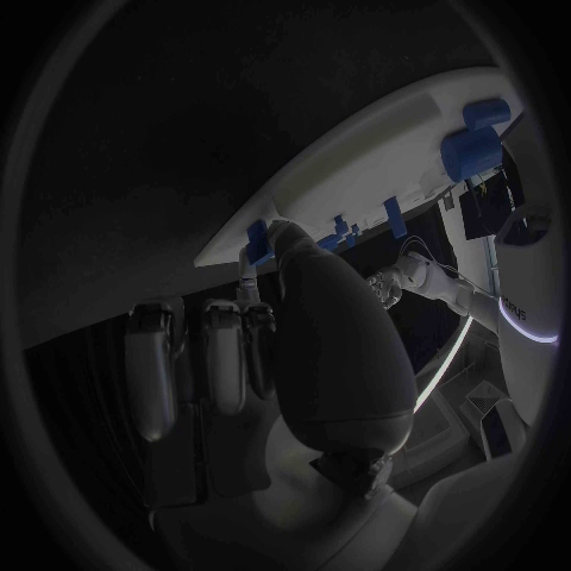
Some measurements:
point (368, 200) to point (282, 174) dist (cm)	9.2
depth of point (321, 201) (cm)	9.7
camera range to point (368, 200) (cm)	12.8
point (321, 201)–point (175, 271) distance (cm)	16.4
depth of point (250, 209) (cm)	10.3
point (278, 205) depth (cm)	9.1
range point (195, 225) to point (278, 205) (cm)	6.1
